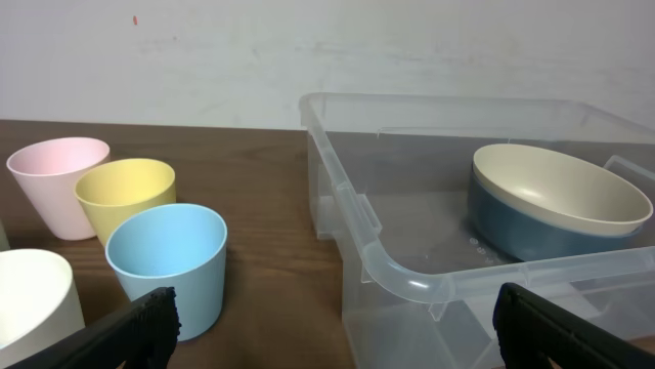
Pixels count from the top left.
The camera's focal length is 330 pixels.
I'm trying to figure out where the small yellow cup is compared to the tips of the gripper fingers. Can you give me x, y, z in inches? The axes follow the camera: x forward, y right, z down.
(8.6, -7.6, -1.3)

